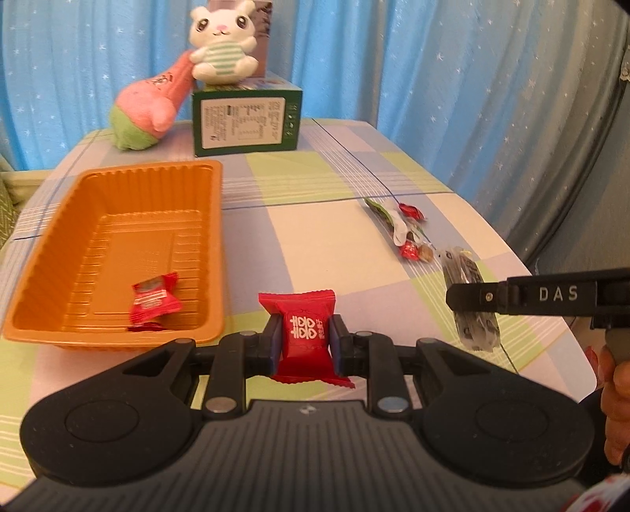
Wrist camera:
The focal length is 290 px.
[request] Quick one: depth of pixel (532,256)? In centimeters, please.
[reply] ~115.3 centimeters
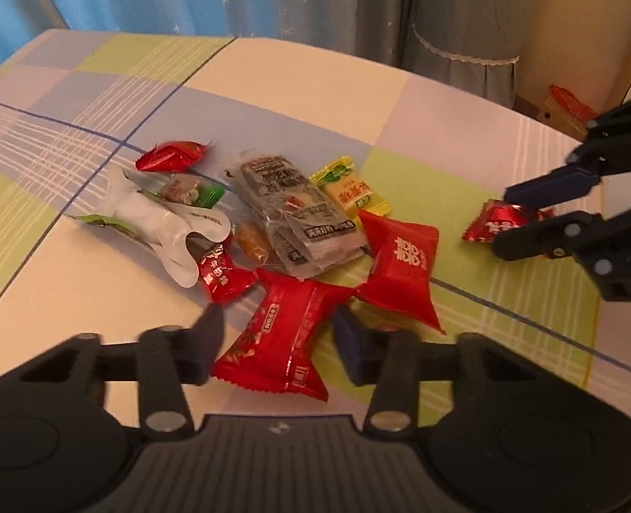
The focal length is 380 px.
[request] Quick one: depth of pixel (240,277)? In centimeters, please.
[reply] ~19.2 centimeters
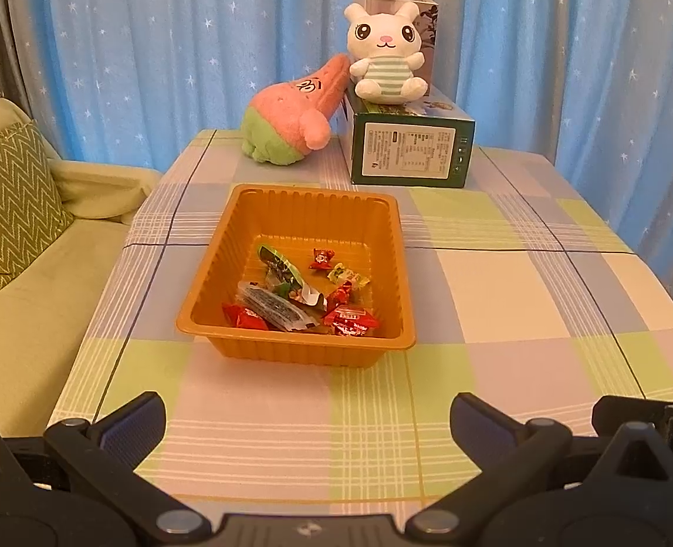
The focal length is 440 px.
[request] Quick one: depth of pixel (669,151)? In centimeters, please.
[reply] ~87.4 centimeters
